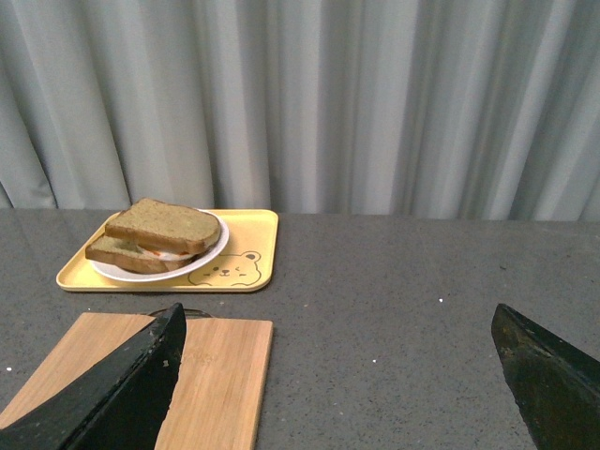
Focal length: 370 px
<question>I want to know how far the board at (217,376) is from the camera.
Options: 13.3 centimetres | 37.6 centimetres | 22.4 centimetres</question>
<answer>37.6 centimetres</answer>
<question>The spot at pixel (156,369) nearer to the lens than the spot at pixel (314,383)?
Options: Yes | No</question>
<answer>Yes</answer>
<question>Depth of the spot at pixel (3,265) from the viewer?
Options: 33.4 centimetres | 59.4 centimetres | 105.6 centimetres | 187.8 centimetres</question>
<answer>59.4 centimetres</answer>
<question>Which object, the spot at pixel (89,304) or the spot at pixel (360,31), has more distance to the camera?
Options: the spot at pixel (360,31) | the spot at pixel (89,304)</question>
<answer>the spot at pixel (360,31)</answer>
